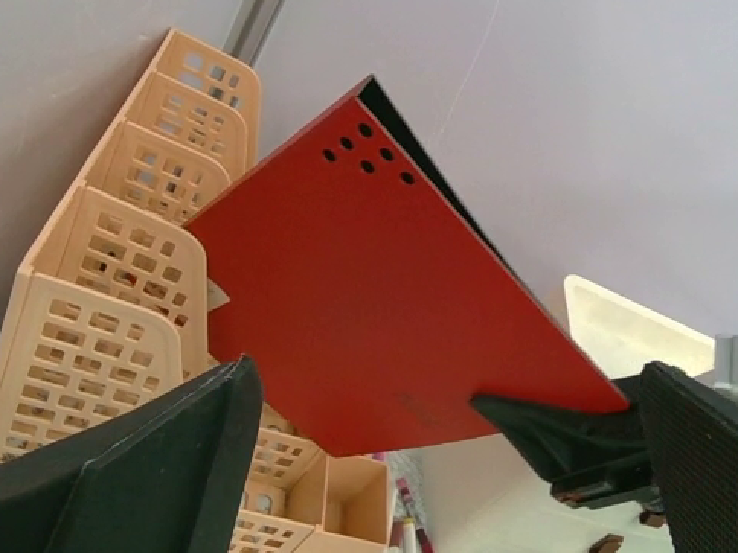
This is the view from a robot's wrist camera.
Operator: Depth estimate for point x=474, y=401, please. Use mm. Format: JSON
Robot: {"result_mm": 414}
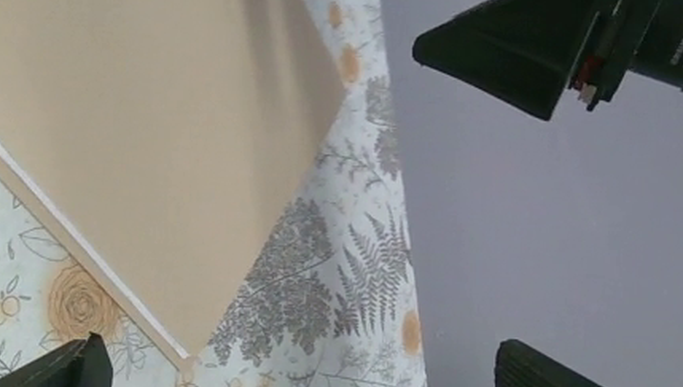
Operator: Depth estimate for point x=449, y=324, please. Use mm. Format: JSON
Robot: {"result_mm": 697}
